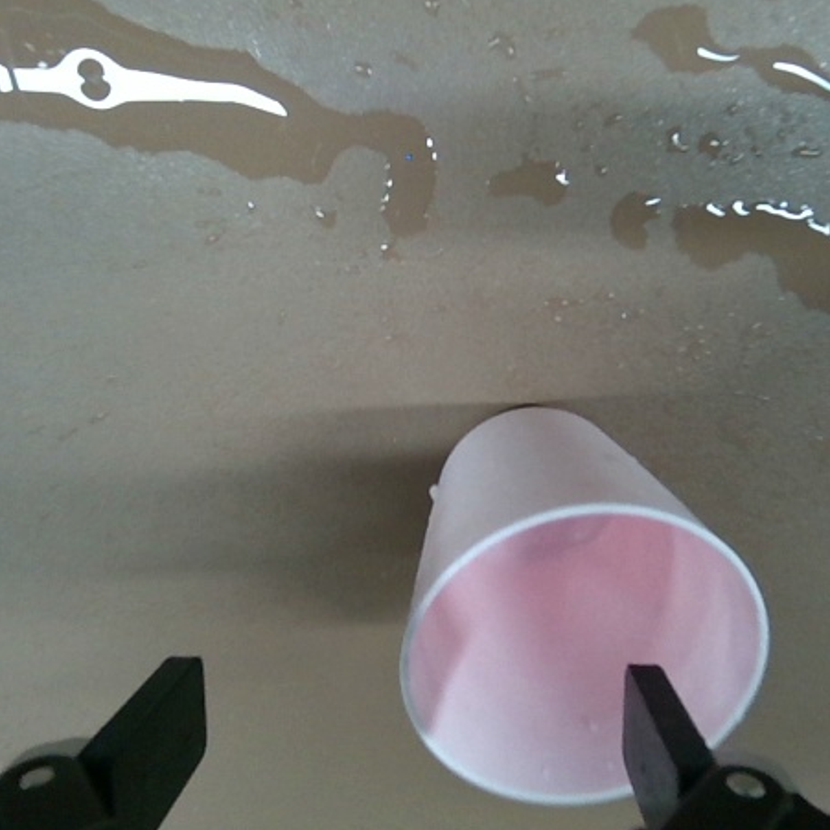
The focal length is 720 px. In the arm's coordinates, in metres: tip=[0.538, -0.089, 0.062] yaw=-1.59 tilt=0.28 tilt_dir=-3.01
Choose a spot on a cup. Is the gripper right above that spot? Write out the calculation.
Cup: pixel (514, 654)
Where the gripper would land: (415, 702)
Gap right in the image ≈ 0.026 m
Gap up in the image ≈ -0.011 m (as if seen from straight overhead; perspective puts the point's pixel above the landing spot)
Image right, in the arm's axes = (cos(yaw), sin(yaw)) = (cos(-1.59), sin(-1.59)) = (-0.019, -1.000)
Image up, in the arm's axes = (-sin(yaw), cos(yaw)) = (1.000, -0.019)
Move = gap right × image right + gap up × image up = 0.026 × (-0.019, -1.000) + (-0.011) × (1.000, -0.019) = (-0.011, -0.026) m
Goal = tip + move = (0.538, -0.089) + (-0.011, -0.026) = (0.527, -0.115) m
Distance to move = √((-0.011)² + (-0.026)²) = 0.028 m
Lined up (within 0.02 m)? 0.028 ≥ 0.02, so no
